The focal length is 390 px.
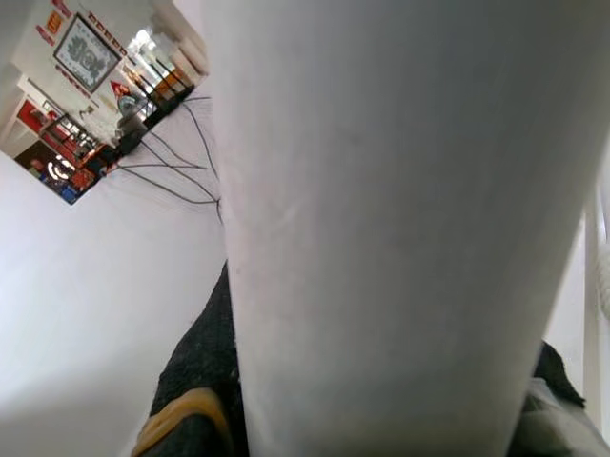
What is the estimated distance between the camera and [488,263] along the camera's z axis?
0.051m

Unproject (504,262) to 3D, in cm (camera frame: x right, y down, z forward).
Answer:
(2.6, 0.5, 5.1)

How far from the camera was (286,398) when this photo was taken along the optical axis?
0.206ft

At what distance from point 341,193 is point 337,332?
0.021 meters

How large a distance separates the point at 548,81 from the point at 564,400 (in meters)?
0.056

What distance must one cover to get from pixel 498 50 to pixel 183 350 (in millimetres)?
65

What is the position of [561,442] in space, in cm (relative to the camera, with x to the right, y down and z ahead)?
(4.1, 3.5, 6.3)

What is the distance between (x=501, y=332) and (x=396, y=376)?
0.017m

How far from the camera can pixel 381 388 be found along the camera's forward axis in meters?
0.058

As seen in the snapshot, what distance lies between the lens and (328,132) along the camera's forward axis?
46 millimetres

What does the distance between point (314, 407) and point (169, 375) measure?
0.026 m

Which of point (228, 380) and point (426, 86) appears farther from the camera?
point (228, 380)

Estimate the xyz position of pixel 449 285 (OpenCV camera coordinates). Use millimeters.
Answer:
(19, 8, 52)

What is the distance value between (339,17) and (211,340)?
55 millimetres

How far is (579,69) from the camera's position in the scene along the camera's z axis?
4.2cm

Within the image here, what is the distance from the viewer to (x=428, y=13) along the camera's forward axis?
0.126 ft

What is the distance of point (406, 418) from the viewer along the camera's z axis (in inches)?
2.37

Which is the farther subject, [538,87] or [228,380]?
[228,380]

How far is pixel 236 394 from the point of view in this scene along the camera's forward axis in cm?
6.7

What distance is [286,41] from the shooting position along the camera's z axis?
0.044m
